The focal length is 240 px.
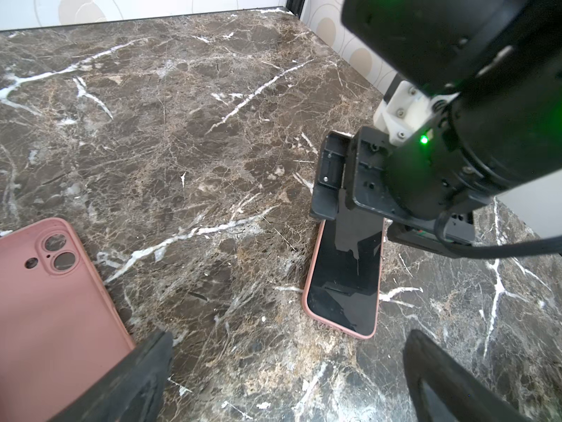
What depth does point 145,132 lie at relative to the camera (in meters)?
0.266

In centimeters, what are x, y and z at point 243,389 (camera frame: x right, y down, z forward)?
(-2.8, 12.6, 18.0)

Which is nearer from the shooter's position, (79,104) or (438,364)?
(438,364)

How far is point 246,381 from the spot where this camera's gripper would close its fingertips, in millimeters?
117

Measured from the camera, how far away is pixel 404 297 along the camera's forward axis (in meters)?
0.255

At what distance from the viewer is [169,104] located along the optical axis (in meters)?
0.295

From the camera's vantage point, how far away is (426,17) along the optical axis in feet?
0.285

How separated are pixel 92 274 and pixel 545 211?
2.162 ft

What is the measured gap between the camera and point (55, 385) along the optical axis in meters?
0.155

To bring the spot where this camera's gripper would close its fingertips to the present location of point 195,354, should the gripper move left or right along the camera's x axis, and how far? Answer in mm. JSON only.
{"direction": "left", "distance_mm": 67}

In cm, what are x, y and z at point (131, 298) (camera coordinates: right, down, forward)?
(-11.8, 6.4, 18.9)

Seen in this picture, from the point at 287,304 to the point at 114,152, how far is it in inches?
8.83

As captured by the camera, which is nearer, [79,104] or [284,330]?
[284,330]

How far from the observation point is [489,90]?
0.333 ft

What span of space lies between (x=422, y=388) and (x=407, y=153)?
0.117 metres

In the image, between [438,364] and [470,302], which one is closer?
[438,364]

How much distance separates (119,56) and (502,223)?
0.597 m

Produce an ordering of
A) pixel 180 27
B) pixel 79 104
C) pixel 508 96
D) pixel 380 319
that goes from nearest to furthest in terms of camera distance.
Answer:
1. pixel 508 96
2. pixel 380 319
3. pixel 79 104
4. pixel 180 27

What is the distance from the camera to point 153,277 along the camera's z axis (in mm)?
200

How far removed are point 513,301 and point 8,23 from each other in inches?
28.28

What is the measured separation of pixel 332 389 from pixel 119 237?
21.8cm

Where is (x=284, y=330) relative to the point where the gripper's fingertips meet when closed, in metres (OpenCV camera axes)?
(0.002, 0.047, 0.113)

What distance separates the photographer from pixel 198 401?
17.0 cm

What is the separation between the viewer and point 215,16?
16.54 inches

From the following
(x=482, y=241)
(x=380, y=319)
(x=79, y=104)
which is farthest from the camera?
(x=482, y=241)

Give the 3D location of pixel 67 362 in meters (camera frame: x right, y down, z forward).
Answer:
(-0.144, 0.095, 0.162)

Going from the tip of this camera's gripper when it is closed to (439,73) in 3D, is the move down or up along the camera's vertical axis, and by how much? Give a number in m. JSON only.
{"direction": "up", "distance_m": 0.105}
